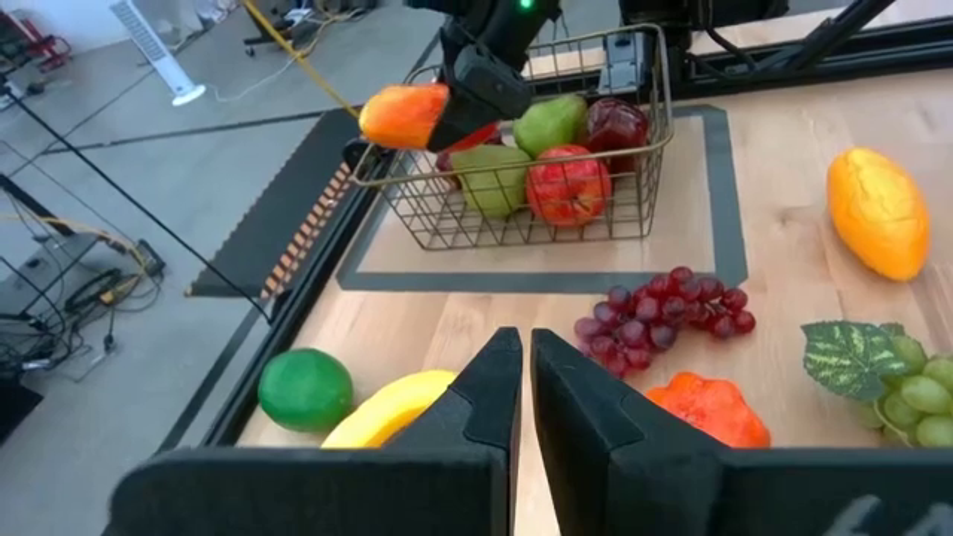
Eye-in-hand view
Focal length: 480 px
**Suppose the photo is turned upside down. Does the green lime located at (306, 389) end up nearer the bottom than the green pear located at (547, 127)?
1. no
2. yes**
1

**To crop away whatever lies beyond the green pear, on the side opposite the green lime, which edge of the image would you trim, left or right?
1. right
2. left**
1

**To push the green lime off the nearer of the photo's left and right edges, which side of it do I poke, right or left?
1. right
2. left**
1

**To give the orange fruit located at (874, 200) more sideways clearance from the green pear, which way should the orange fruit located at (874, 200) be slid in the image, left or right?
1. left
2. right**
2

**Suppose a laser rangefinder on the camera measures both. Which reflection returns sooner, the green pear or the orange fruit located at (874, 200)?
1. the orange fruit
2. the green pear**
1

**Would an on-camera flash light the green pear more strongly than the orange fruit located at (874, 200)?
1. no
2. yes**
1

